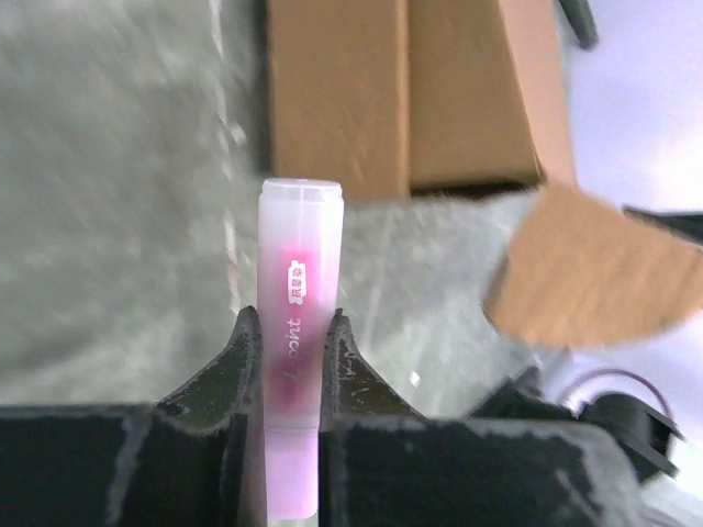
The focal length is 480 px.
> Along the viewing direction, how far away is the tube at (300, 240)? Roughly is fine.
0.12 metres
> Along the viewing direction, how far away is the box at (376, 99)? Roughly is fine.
0.20 metres
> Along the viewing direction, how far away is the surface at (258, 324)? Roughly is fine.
0.12 metres
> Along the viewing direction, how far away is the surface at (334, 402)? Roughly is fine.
0.08 metres
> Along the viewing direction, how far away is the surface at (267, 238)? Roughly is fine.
0.12 metres
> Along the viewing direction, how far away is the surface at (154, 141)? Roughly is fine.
0.19 metres
